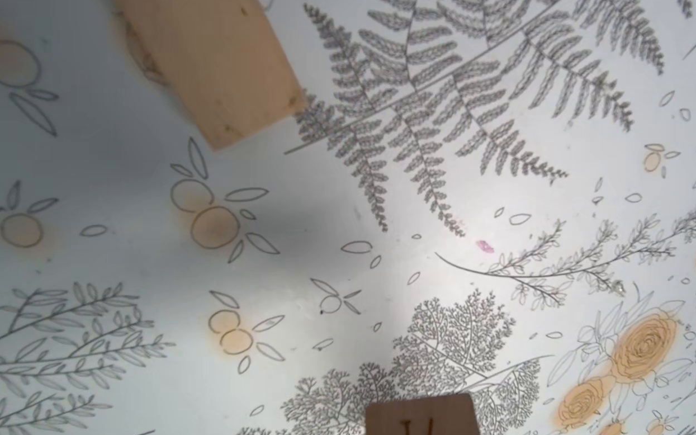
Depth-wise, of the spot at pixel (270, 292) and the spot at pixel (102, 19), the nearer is the spot at pixel (102, 19).
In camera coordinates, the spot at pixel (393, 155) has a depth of 11.4 cm.
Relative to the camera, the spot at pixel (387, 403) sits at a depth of 9.0 cm.
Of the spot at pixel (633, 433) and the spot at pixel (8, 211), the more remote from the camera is the spot at pixel (633, 433).
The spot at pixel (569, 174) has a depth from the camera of 12.4 cm.
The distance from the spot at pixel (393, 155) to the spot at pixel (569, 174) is 6.6 cm.
